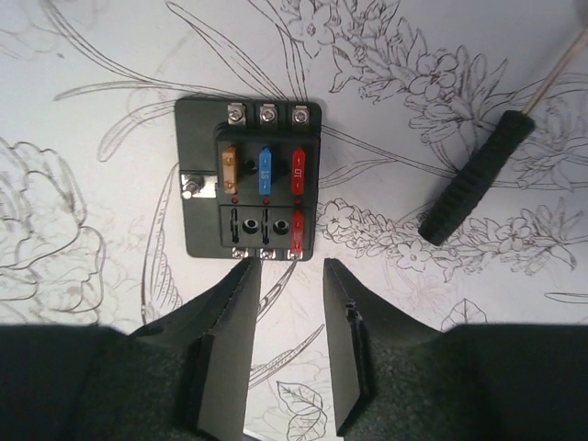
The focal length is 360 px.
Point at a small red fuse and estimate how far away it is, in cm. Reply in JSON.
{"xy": [299, 218], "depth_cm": 16.9}
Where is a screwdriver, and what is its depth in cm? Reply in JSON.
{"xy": [469, 187], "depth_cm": 17.5}
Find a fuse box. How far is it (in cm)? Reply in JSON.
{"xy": [250, 152], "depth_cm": 16.2}
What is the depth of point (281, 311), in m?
0.224
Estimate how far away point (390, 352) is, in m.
0.058
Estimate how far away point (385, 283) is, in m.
0.215
